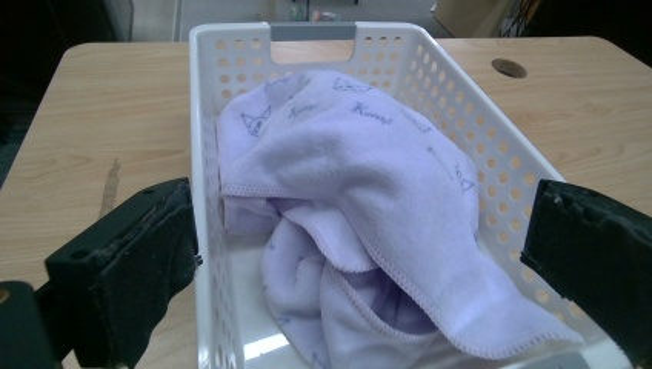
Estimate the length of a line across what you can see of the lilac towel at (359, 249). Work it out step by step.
Physical size ≈ 17.1 cm
Opposite edges: (269, 306), (474, 178)
Apparent size = sqrt((474 - 269)^2 + (306 - 178)^2) = 242 px
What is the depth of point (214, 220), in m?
0.187
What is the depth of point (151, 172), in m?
0.272
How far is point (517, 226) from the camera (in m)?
0.229
